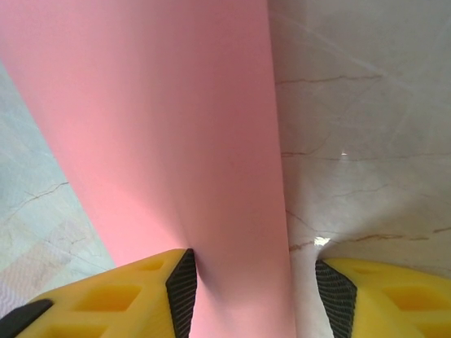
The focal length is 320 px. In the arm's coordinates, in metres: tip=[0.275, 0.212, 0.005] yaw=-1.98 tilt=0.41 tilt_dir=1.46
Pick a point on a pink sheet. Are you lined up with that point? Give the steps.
Pink sheet: at (134, 48)
Spot straight below the gripper: (261, 264)
Gap right in the image ≈ -0.027 m
Gap up in the image ≈ 0.061 m
Image right, in the arm's axes = (cos(yaw), sin(yaw)) = (cos(-1.98), sin(-1.98)) = (-0.398, -0.917)
Image up, in the arm's axes = (-sin(yaw), cos(yaw)) = (0.917, -0.398)
Move = gap right · image right + gap up · image up = -0.027 · (-0.398, -0.917) + 0.061 · (0.917, -0.398) = (0.067, 0.000) m
Goal = tip + move = (0.275, 0.212) + (0.067, 0.000) = (0.342, 0.212) m
Length of the move = √(0.067² + 0.000²) = 0.067 m
Lined up (within 0.02 m)? 0.067 ≥ 0.02, so no
